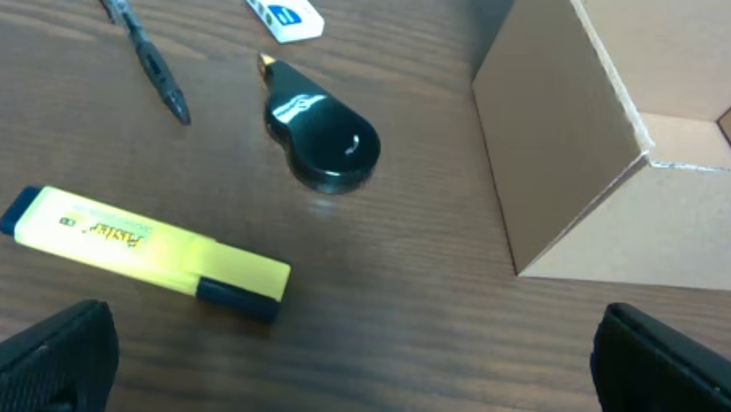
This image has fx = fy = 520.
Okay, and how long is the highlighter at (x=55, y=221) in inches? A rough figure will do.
5in
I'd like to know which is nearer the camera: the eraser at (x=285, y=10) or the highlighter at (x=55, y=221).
The highlighter
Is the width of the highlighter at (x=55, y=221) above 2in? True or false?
False
